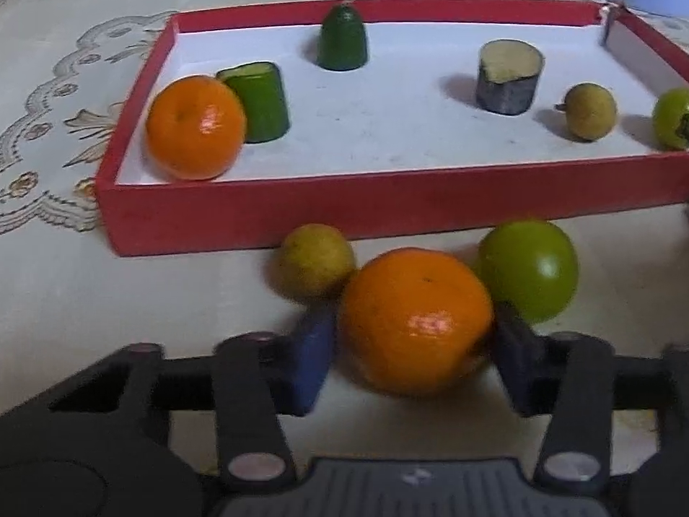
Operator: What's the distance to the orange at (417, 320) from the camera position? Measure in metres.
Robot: 0.127m
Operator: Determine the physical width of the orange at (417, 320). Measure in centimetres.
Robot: 3.9cm
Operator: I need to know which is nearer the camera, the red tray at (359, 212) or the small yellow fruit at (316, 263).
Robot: the small yellow fruit
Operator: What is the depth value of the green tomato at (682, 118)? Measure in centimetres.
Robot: 25.6cm
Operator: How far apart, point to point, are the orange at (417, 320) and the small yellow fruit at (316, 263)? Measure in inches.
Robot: 2.0in
